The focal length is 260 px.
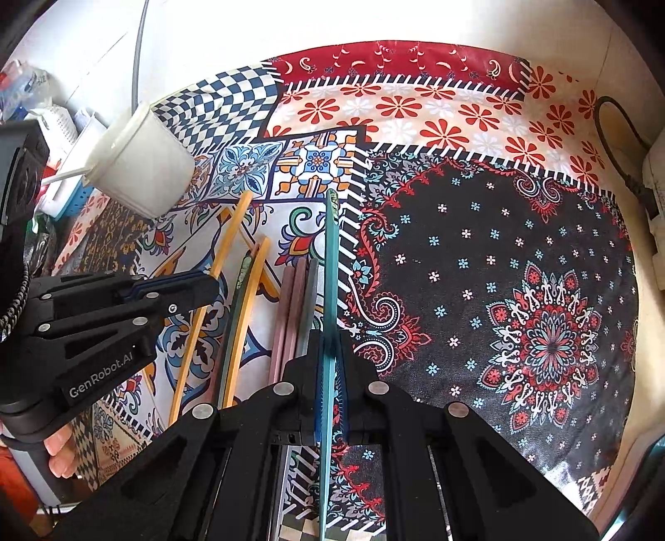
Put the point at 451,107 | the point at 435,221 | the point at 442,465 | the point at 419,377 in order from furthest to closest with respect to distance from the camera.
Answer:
the point at 451,107, the point at 435,221, the point at 419,377, the point at 442,465

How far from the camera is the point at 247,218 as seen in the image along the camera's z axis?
0.185 m

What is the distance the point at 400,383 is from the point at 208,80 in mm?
342

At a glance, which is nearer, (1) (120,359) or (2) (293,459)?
(1) (120,359)

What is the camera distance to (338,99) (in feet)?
0.667

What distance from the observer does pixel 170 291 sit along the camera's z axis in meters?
0.122

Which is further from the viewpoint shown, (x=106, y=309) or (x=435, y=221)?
(x=435, y=221)

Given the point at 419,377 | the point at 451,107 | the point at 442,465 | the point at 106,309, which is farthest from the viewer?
the point at 451,107

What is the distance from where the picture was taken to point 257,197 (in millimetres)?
188

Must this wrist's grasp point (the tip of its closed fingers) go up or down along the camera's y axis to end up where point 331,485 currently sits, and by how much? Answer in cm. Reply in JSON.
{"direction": "down", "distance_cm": 8.9}

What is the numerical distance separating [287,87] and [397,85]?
0.383 feet

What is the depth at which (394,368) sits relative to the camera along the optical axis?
13.1 cm

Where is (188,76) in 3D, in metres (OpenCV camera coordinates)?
(-0.173, -0.251, 0.218)

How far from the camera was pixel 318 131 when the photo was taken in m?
0.195

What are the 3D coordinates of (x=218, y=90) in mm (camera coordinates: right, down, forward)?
(-127, -219, 228)

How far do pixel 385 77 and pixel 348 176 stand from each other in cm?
13.3

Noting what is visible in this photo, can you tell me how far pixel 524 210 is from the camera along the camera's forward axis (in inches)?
5.30

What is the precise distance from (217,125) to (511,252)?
0.302 metres

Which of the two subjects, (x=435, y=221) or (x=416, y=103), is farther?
(x=416, y=103)

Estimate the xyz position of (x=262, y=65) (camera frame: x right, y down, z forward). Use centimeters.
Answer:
(-6.4, -21.3, 19.2)

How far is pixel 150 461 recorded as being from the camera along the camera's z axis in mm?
41

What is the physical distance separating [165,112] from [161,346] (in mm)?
321

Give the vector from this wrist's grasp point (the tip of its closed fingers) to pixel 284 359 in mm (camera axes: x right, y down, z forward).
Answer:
(-25, 14, 16)

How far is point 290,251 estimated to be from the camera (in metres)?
0.167

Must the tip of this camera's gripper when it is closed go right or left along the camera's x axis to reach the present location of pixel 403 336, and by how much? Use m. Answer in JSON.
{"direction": "right", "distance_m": 0.042}

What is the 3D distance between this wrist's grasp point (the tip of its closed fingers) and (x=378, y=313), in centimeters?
3.5

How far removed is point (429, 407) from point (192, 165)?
0.271 m
